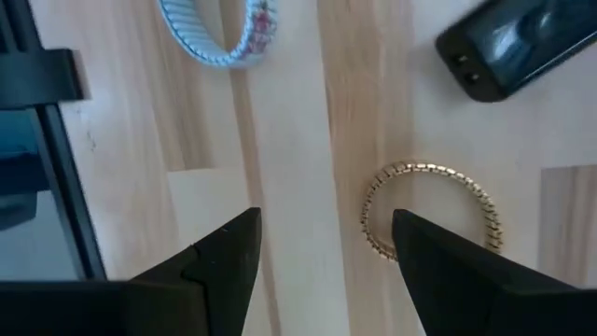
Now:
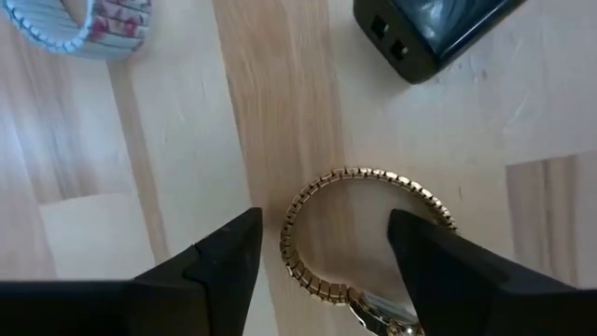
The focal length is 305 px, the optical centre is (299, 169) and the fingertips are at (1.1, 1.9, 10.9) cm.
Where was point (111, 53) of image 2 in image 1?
[244, 65]
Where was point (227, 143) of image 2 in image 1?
[318, 136]
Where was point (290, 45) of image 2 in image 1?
[379, 60]
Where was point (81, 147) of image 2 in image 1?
[203, 130]
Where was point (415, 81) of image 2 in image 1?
[479, 100]
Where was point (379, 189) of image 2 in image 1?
[440, 181]
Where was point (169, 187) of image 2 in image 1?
[270, 166]
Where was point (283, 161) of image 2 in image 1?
[363, 151]
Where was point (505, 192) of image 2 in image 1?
[539, 188]
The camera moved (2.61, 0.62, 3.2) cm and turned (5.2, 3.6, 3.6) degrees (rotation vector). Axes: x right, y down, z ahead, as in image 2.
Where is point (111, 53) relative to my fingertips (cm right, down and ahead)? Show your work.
Same point in image 1: (244, 65)
Lens distortion: small
With the camera's turn undone = (244, 65) rotated by (-5.2, -3.6, -3.6) degrees = (220, 98)
Parallax in x = 220 - 111 = 109 px
Pixels from centre = 220 - 299 = -79 px
Depth = (focal length * move right - pixels from centre * move ahead) / parallax = (305 * 2.61 - (-79) * 3.2) / 109 = (796.05 - (-252.8)) / 109 = 1048.85 / 109 = 9.6 cm
Right of the camera = (x - centre x) * depth / focal length = (111 - 299) * 9.6 / 305 = -5.9 cm
Down from the camera = (y - centre y) * depth / focal length = (53 - 169) * 9.6 / 305 = -3.7 cm
From the fingertips = (right, down, depth) - fingertips = (-5.9, -3.7, 9.6) - (1.1, 1.9, 10.9) = (-7.0, -5.6, -1.3) cm
If I closed now, would that point be between the fingertips? no
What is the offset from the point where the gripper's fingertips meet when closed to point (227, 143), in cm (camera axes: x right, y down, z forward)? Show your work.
Same point in image 1: (318, 136)
Lens distortion: small
With the camera's turn undone = (318, 136) rotated by (-5.2, -3.6, -3.6) degrees = (298, 163)
Parallax in x = 298 - 227 = 71 px
Pixels from centre = 298 - 299 = -1 px
Depth = (focal length * move right - pixels from centre * move ahead) / parallax = (305 * 2.61 - (-1) * 3.2) / 71 = (796.05 - (-3.2)) / 71 = 799.25 / 71 = 11.3 cm
Right of the camera = (x - centre x) * depth / focal length = (227 - 299) * 11.3 / 305 = -2.7 cm
Down from the camera = (y - centre y) * depth / focal length = (143 - 169) * 11.3 / 305 = -1.0 cm
From the fingertips = (right, down, depth) - fingertips = (-2.7, -1.0, 11.3) - (1.1, 1.9, 10.9) = (-3.8, -2.9, 0.4) cm
If I closed now, would that point be between the fingertips? no
